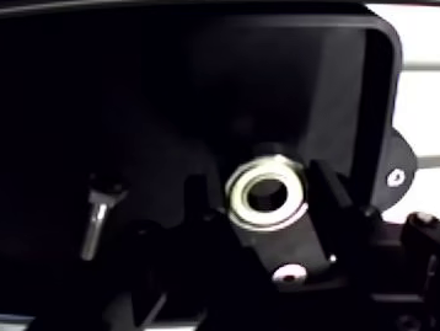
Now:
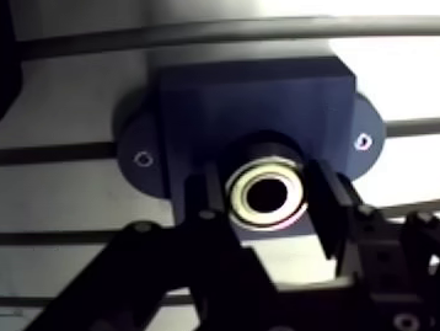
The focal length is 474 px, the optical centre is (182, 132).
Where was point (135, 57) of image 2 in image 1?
hidden
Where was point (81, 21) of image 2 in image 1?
hidden
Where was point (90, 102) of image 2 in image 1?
hidden
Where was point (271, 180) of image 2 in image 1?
moved
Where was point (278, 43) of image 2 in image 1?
out of view
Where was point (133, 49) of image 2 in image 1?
hidden
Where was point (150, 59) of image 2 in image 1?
hidden
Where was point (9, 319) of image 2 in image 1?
out of view
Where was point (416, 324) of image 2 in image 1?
on the gripper
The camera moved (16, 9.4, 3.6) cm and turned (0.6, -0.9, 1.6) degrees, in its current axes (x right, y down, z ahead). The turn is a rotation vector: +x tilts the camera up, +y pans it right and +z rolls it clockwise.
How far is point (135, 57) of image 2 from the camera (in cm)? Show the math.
In image 1: hidden, so can't triangulate
Estimated depth ≈ 19.2 cm
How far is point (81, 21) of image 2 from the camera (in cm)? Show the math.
In image 1: hidden, so can't triangulate
Estimated depth ≈ 18.4 cm
